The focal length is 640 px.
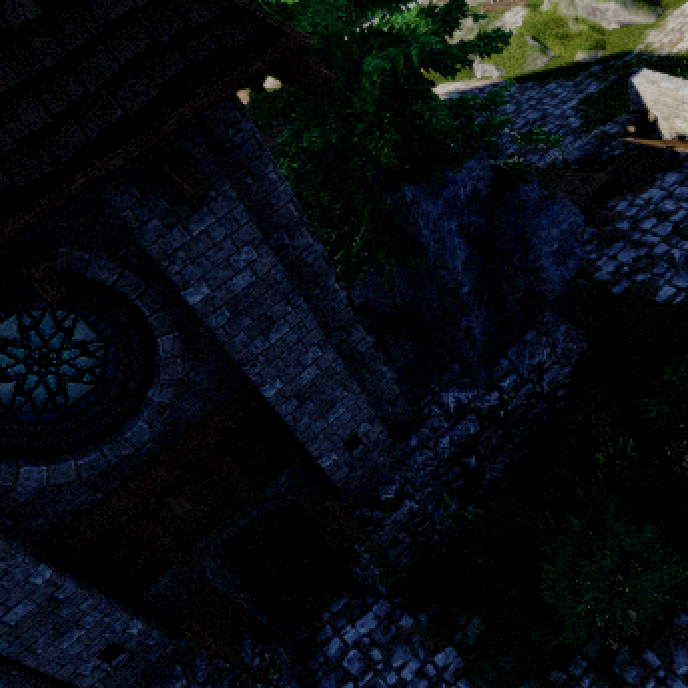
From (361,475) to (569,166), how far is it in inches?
351

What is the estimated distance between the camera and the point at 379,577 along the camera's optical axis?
9.64 meters

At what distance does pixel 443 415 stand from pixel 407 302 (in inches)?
71.6

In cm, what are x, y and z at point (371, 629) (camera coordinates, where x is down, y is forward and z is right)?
(444, 963, 47)

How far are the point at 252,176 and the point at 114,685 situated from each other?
20.8ft

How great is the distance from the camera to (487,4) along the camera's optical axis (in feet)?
107

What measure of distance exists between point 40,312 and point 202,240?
1.68 metres

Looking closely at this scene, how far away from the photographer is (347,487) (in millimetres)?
8782

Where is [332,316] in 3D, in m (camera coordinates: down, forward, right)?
(-0.31, 7.74, -0.10)

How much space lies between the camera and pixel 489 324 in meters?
9.29

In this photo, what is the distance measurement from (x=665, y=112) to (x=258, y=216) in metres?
10.4

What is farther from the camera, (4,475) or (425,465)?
(425,465)

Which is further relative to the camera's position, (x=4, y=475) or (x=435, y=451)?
(x=435, y=451)

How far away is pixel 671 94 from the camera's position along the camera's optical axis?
41.1ft

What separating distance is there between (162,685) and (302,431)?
3800mm

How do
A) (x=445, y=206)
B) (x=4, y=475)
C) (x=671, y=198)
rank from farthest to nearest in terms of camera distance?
1. (x=671, y=198)
2. (x=445, y=206)
3. (x=4, y=475)

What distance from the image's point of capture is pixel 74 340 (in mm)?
6775

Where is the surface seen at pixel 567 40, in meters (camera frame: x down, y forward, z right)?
(-10.21, 21.53, 7.68)

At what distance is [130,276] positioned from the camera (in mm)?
6453

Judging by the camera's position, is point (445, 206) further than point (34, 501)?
Yes

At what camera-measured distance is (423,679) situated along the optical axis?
29.0 feet

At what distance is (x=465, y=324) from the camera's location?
9.21 meters

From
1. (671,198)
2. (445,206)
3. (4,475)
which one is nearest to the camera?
(4,475)
